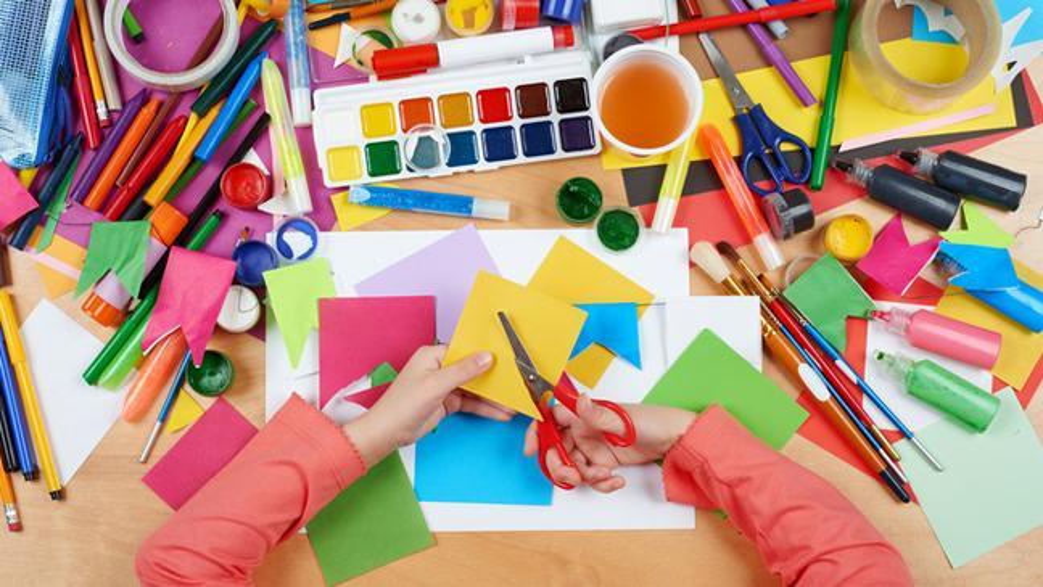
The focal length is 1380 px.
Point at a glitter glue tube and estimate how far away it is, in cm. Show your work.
Position in the image: (741, 197)
Endpoints: (704, 124), (776, 267)
Apparent size = sqrt((776 - 704)^2 + (267 - 124)^2) = 160 px
Actual size: about 11.4 cm
Depth = focal length * actual size / apparent size = 1380 * 11.4 / 160 = 98.3 cm
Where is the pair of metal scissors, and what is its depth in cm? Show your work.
Position in the image: (562, 398)
Endpoints: (496, 314), (617, 446)
Apparent size = sqrt((617 - 496)^2 + (446 - 314)^2) = 179 px
Actual size: about 12.1 cm
Depth = focal length * actual size / apparent size = 1380 * 12.1 / 179 = 93.3 cm
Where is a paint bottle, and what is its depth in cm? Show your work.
Position in the image: (944, 335)
Endpoints: (873, 312), (998, 353)
Apparent size = sqrt((998 - 873)^2 + (353 - 312)^2) = 132 px
Actual size: about 9.2 cm
Depth = focal length * actual size / apparent size = 1380 * 9.2 / 132 = 96.2 cm
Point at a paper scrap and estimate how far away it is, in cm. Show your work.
Position in the image: (66, 386)
Endpoints: (45, 299), (82, 463)
Apparent size = sqrt((82 - 45)^2 + (463 - 299)^2) = 168 px
Actual size: about 12.0 cm
Depth = focal length * actual size / apparent size = 1380 * 12.0 / 168 = 98.6 cm
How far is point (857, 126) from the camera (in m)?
0.990
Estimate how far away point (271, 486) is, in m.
0.923
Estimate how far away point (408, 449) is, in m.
0.977
